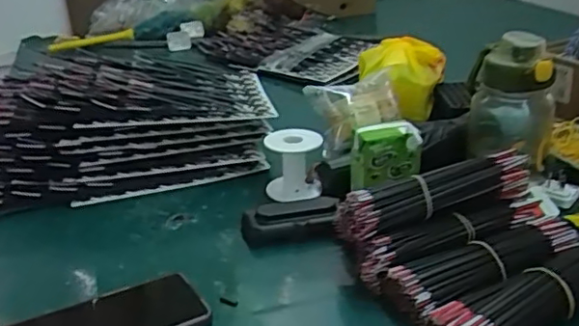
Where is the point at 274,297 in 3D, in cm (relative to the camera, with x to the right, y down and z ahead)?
(-1.3, 11.7, 52.9)

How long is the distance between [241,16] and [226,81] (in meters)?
0.43

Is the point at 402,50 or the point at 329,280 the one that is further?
the point at 402,50

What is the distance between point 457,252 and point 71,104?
46.5cm

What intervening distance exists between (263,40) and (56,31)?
0.49 metres

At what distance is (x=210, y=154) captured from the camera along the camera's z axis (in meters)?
0.73

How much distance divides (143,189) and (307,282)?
0.25m

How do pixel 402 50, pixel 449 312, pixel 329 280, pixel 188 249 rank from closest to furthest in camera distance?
pixel 449 312, pixel 329 280, pixel 188 249, pixel 402 50

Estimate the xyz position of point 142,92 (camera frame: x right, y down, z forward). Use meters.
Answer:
(-0.180, -0.087, 0.747)

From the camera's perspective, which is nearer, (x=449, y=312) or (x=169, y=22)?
(x=449, y=312)

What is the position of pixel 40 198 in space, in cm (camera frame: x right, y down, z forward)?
(-27.8, 3.9, 68.2)

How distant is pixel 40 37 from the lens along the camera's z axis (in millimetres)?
1338

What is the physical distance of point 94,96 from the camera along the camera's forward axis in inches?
28.68

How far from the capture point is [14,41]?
134.0 cm

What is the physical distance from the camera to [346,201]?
0.54m

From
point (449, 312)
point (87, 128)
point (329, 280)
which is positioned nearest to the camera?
point (449, 312)

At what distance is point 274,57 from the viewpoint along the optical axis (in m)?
1.08

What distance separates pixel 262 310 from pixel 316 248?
10.5cm

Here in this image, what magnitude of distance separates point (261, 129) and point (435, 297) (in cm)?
33.0

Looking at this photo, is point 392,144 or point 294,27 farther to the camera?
point 294,27

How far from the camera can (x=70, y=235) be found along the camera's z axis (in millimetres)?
638

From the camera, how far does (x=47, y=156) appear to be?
2.286 ft

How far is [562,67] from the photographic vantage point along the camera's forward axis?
758 millimetres
